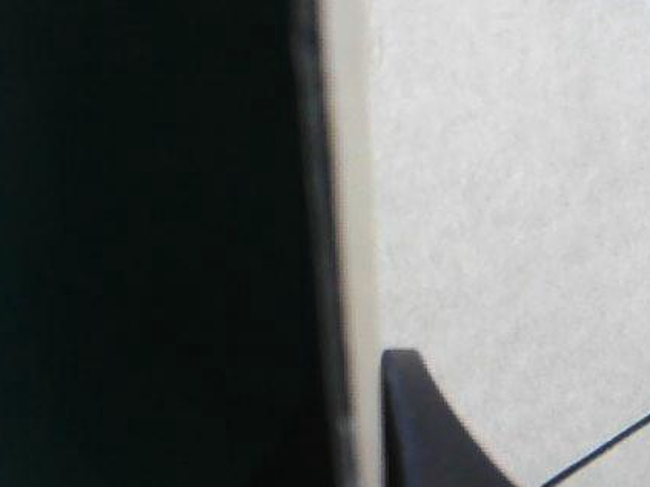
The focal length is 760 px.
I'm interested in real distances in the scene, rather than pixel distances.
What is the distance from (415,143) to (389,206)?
0.016 meters

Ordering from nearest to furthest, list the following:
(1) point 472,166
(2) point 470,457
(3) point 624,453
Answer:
(2) point 470,457
(1) point 472,166
(3) point 624,453

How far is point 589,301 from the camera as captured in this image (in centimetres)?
22.4

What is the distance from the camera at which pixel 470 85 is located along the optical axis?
0.599 ft

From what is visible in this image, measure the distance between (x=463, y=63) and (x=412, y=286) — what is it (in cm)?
5.5

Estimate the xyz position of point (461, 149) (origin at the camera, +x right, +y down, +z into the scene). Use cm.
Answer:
(3.4, -2.3, 18.5)

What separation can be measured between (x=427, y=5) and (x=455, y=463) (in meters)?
0.117

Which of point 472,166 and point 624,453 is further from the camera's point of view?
point 624,453

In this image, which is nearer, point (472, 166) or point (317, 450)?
point (317, 450)

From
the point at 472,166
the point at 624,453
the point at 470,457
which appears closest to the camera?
the point at 470,457

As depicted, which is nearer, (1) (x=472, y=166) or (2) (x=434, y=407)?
(2) (x=434, y=407)

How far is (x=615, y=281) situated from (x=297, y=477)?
0.174 metres

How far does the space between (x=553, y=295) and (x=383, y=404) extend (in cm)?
12.8

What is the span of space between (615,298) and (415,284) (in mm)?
82

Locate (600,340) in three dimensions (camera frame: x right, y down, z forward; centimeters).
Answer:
(8.4, 3.0, 23.1)

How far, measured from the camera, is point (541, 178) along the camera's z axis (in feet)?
0.669

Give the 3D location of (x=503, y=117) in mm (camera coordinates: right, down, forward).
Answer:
(46, -32, 191)

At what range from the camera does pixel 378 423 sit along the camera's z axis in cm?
10.4

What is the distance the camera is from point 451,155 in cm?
18.4

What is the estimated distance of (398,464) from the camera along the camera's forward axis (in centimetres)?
8.5

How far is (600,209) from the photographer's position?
22.0 cm

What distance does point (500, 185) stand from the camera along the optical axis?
19.5 cm

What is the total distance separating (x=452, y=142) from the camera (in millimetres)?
183
